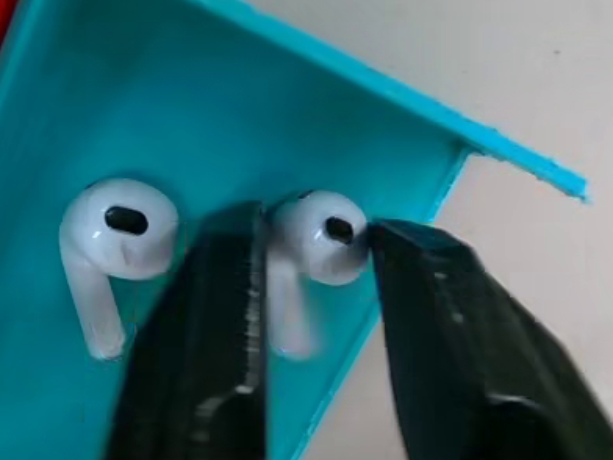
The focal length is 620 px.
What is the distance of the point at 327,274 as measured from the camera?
98mm

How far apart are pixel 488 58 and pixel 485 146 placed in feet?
0.078

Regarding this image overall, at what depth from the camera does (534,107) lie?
112mm

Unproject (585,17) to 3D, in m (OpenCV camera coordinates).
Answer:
(0.049, -0.037, 0.109)

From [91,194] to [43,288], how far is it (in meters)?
0.021

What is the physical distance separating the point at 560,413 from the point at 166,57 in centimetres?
7.0

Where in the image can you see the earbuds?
(324, 233)

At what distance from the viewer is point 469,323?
0.071 metres

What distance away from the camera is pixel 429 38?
0.102 metres

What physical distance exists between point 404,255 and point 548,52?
5.0 centimetres

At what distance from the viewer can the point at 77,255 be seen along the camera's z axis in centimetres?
9.5

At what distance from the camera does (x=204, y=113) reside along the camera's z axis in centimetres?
9.7

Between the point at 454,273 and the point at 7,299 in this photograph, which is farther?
the point at 7,299

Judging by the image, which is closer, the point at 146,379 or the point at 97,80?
the point at 146,379

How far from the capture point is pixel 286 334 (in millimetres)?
105

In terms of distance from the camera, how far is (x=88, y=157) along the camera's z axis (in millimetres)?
94

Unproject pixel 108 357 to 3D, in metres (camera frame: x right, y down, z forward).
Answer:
(-0.034, 0.022, 0.107)

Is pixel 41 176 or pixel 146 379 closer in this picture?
pixel 146 379
